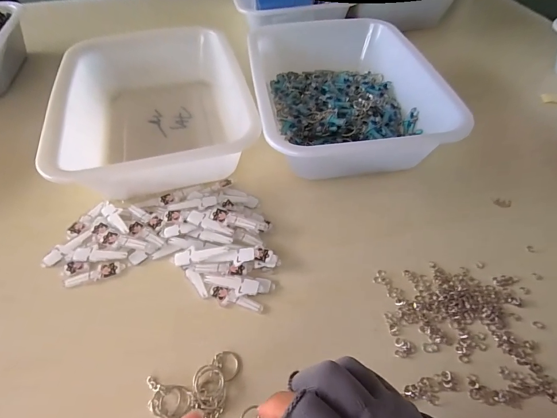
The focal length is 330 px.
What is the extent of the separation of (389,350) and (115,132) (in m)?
0.473

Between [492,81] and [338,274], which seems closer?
[338,274]

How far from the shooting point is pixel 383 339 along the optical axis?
1.013ft

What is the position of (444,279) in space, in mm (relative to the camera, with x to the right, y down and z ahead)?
(173, 73, 344)

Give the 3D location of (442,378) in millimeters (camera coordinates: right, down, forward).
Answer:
(141, 146, 285)

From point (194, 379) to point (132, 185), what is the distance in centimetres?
24.0

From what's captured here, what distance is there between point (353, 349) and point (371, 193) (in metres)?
0.201

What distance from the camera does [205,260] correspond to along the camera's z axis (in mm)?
357

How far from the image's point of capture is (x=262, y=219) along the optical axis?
38.9 centimetres

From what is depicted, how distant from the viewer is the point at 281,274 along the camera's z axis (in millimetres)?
352

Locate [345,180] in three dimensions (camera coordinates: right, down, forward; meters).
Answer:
(0.089, -0.038, 0.441)

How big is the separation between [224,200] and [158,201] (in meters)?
0.085

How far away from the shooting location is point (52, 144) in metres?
0.372

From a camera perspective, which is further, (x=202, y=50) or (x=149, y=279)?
(x=202, y=50)

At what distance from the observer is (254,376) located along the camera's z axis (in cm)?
29.0

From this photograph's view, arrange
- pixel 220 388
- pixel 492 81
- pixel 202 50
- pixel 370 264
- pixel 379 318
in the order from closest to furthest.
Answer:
pixel 220 388
pixel 379 318
pixel 370 264
pixel 202 50
pixel 492 81

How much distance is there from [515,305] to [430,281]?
0.082 metres

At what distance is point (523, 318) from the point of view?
0.321 meters

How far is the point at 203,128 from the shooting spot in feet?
1.705

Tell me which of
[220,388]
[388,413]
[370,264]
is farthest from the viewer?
[370,264]

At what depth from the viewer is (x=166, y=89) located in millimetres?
580

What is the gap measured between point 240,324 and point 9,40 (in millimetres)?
669
